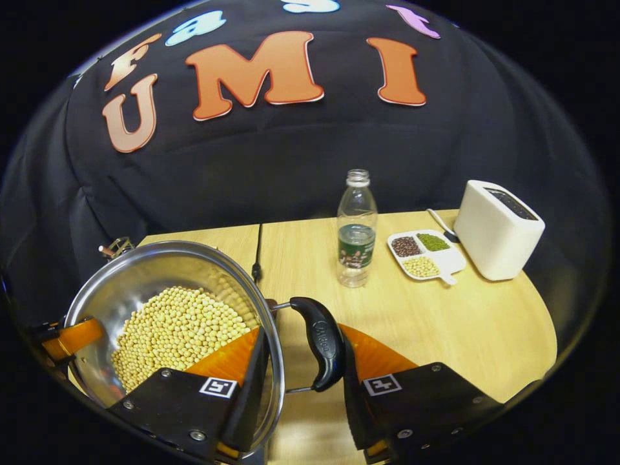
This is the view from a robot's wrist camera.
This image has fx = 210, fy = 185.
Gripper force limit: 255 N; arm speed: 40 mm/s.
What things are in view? A metal pot of yellow beans, a plastic bottle, a divided white dish of beans, a white toaster-like appliance, a wooden table, a gripper, and a dark cloth with colourful letters.
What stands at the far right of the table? It is a white box-shaped appliance that looks like a toaster.
Say the depth of the table at pixel (451, 322). From where the picture was taken, the table at pixel (451, 322) is about 25.2 cm away.
Distance of the surface at (238, 195) from the lens? The range from the camera to the surface at (238, 195) is 54.5 cm.
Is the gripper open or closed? Partly open, around the pot handle.
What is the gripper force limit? 255 N
Depth of the surface at (212, 261) from the viewer? Looking through the camera, the surface at (212, 261) is about 16.5 cm away.
Is the surface at (320, 290) nearer to the camera than the surface at (263, 183), or the other way round? Between the surface at (263, 183) and the surface at (320, 290), the one closer to the camera is the surface at (320, 290).
